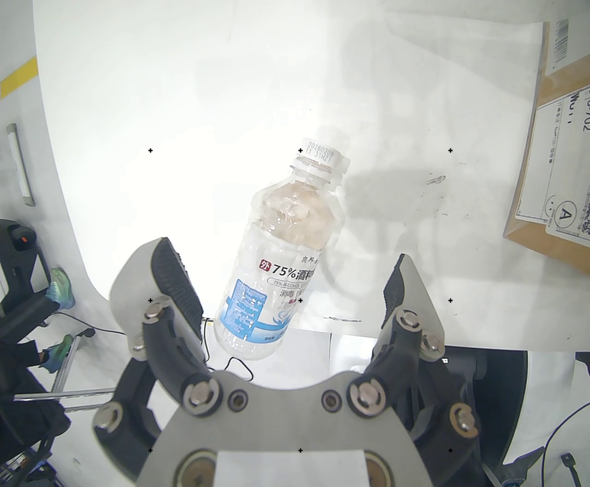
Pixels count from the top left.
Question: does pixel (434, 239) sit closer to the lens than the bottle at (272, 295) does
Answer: no

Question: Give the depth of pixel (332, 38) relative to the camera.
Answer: About 16.6 centimetres from the camera.

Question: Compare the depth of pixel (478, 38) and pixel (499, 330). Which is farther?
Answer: Pixel (499, 330), it's more distant.

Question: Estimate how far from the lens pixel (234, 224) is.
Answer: About 22.2 centimetres.

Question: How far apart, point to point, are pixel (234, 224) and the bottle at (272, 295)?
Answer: Looks like 9.5 centimetres.

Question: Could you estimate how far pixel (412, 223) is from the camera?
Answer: That's 19.3 centimetres.

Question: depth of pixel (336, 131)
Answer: Pixel (336, 131) sits about 18.6 centimetres away.

